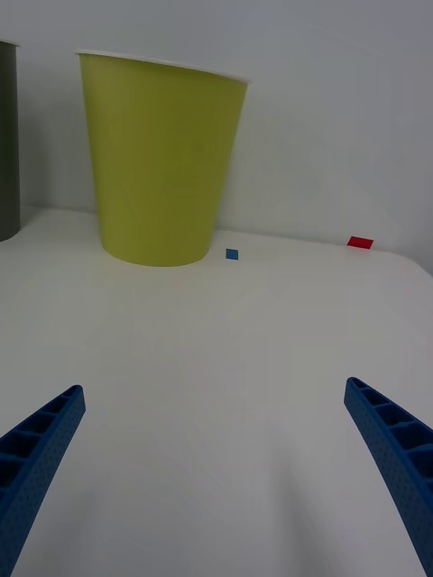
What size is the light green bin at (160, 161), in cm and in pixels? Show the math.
Physical size ≈ 22.7 cm
Edge pixels: (133, 262), (164, 64)
Apparent size = sqrt((164 - 133)^2 + (262 - 64)^2) = 200 px
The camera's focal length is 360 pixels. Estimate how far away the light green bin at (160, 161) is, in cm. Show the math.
Depth = focal length * physical size / apparent size = 360 * 22.7 / 200 = 40.9 cm
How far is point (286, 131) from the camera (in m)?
0.547
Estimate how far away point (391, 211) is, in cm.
61.5
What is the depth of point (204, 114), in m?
0.371
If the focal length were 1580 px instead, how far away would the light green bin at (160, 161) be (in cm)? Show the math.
Depth = focal length * physical size / apparent size = 1580 * 22.7 / 200 = 179.3 cm
